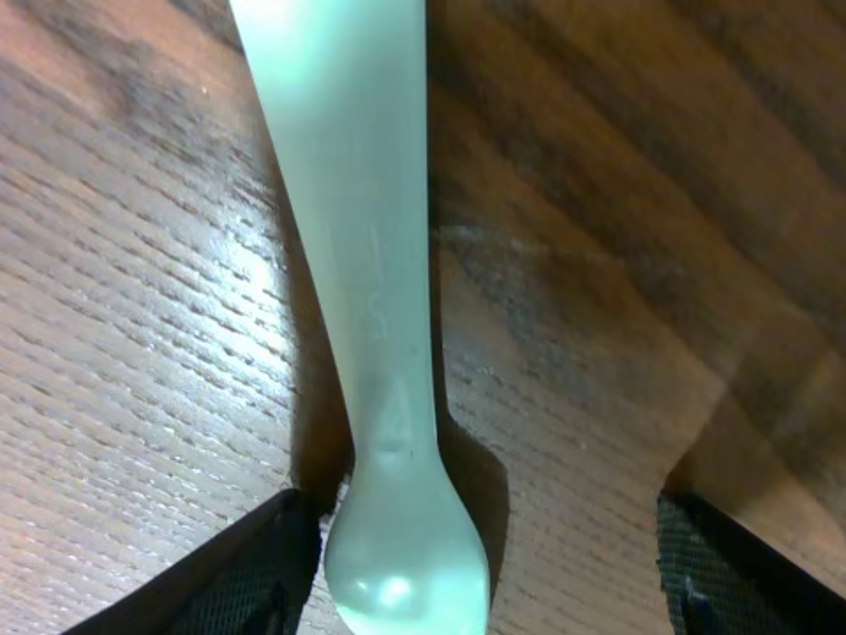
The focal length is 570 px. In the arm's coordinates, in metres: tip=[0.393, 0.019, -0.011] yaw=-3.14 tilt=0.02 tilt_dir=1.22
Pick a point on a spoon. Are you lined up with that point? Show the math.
Spoon: pixel (333, 50)
Spot straight below the gripper: (476, 521)
Gap right in the image ≈ -0.015 m
Gap up in the image ≈ 0.071 m
Image right, in the arm's axes = (cos(yaw), sin(yaw)) = (cos(-3.14), sin(-3.14)) = (-1.000, -0.002)
Image up, in the arm's axes = (-sin(yaw), cos(yaw)) = (0.002, -1.000)
Move = gap right * image right + gap up * image up = -0.015 * (-1.000, -0.002) + 0.071 * (0.002, -1.000) = (0.015, -0.071) m
Target = tip + move = (0.393, 0.019) + (0.015, -0.071) = (0.408, -0.052) m
Distance to move = sqrt(0.015^2 + (-0.071)^2) = 0.073 m
Lined up (within 0.02 m)? 0.073 >= 0.02, so no
